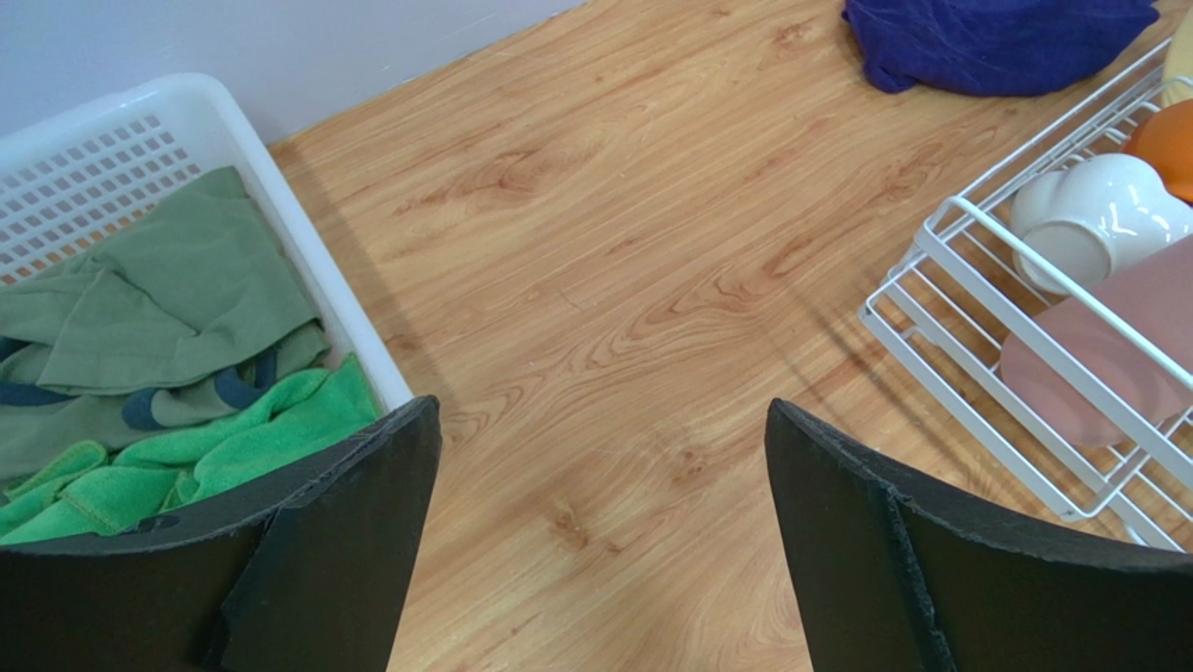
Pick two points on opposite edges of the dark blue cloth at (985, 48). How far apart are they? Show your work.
Actual size ~ 23.0 cm
Opposite edges: (861, 48), (1125, 48)
Size in the image = 1125 - 861 = 264 px
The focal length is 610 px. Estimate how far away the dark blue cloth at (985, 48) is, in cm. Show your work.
Depth = focal length * actual size / size in the image = 610 * 23.0 / 264 = 53.1 cm
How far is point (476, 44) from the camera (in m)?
0.562
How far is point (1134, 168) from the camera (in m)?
0.340
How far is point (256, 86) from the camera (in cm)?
47.7
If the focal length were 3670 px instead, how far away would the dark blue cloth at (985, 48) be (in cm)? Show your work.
Depth = focal length * actual size / size in the image = 3670 * 23.0 / 264 = 319.7 cm
